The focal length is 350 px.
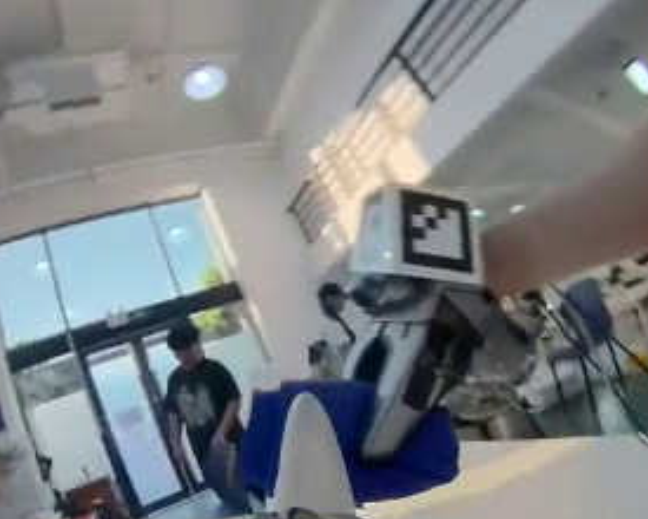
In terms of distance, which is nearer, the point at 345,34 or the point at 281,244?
the point at 345,34

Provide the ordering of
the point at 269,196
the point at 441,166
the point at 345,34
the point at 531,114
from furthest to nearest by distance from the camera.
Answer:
the point at 269,196 > the point at 345,34 > the point at 441,166 > the point at 531,114

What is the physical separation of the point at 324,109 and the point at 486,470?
506.9cm

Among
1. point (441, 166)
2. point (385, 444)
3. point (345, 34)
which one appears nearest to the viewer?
point (385, 444)

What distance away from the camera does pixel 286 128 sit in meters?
5.852

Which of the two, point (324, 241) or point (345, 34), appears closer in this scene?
point (345, 34)

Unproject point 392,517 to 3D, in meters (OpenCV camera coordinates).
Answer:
(0.134, 0.446, 0.527)

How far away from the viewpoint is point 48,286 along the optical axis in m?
4.128

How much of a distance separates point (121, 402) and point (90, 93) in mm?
3821

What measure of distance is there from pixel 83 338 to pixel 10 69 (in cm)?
346.6

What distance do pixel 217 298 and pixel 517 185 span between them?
4.167 meters

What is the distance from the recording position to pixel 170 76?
16.921 ft

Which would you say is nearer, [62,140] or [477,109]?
[477,109]

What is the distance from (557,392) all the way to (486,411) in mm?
1111

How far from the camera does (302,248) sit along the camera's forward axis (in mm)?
5934

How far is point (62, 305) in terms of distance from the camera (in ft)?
13.468

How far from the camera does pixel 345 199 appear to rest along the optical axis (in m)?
5.097

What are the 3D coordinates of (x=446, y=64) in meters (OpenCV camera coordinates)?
(1.199, -1.907, 3.380)

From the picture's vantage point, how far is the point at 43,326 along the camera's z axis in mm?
3855

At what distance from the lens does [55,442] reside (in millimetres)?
3273

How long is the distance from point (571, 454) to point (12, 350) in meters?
5.431

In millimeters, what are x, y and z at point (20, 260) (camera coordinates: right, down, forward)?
(-4270, -175, 4087)

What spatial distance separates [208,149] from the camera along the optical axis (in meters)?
5.634
